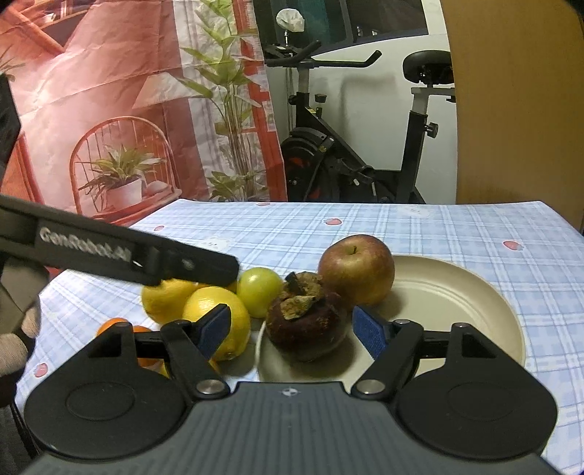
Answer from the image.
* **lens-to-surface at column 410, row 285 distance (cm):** 23.4
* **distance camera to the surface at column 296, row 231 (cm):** 39.8
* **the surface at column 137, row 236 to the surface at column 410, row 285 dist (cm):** 22.3
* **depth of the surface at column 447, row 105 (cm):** 87.8
